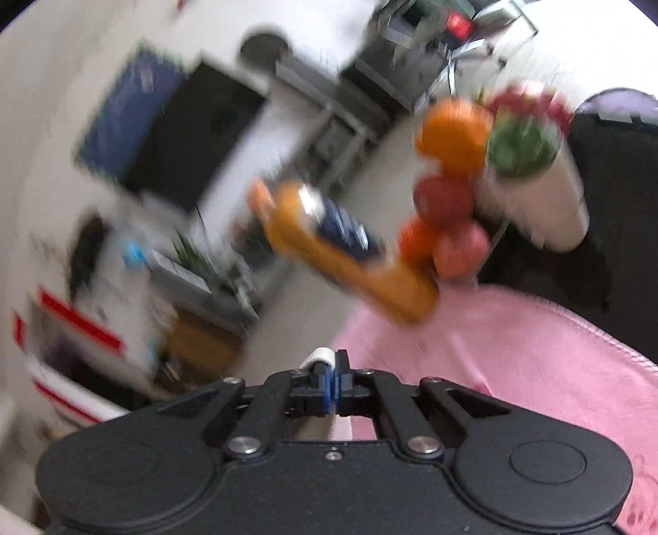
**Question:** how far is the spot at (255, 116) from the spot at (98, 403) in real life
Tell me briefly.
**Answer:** 3.51m

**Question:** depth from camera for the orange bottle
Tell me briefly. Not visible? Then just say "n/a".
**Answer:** Somewhere near 0.37m.

